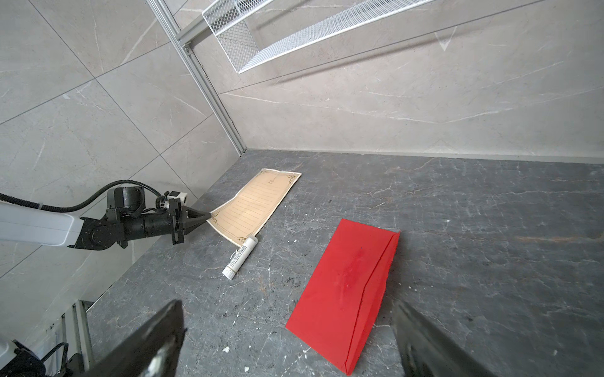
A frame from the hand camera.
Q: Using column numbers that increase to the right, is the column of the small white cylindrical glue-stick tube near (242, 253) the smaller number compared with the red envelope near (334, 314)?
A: yes
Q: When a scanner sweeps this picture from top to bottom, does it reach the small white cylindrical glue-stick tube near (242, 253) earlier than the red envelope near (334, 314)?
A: yes
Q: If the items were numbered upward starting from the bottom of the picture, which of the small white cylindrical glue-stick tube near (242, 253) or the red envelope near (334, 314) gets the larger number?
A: the small white cylindrical glue-stick tube
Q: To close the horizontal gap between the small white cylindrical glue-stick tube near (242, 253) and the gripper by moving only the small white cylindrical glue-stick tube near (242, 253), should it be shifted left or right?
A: right
